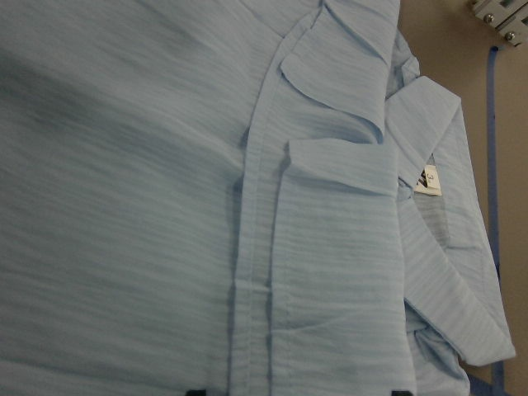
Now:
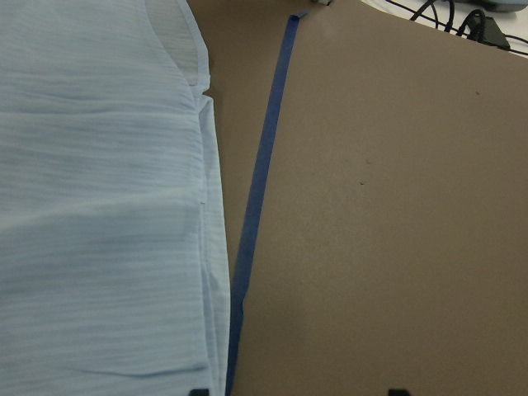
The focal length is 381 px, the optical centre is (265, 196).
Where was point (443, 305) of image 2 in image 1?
out of view
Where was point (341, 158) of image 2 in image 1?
out of view
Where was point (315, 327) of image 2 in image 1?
out of view
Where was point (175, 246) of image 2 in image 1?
[454, 211]
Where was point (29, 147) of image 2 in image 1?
[351, 94]
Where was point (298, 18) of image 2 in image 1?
[495, 49]
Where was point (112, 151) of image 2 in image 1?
[402, 118]
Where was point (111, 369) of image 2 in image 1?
[440, 296]
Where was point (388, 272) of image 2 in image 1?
out of view
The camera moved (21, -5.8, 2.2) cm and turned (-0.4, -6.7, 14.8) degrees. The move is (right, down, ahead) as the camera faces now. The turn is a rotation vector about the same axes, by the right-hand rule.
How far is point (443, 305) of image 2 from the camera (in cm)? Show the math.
Same point in image 1: out of view, so can't triangulate
Depth ≈ 24.4 cm
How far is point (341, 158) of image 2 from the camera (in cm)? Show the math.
Same point in image 1: out of view, so can't triangulate
Depth ≈ 28.5 cm
